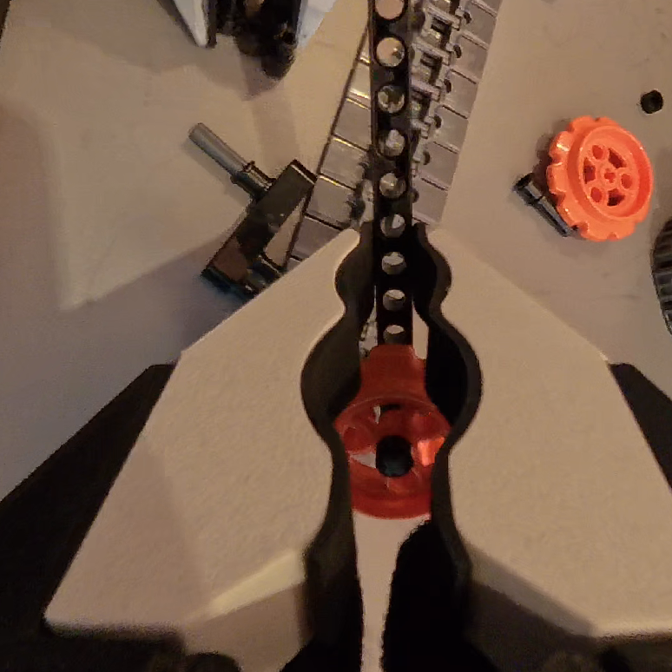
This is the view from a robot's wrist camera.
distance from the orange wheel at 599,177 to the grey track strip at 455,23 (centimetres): 6.5
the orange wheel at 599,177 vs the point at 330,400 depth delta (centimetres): 10.5
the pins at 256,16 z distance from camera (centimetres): 18.2
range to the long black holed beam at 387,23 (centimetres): 12.2
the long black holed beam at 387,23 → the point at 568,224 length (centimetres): 11.1
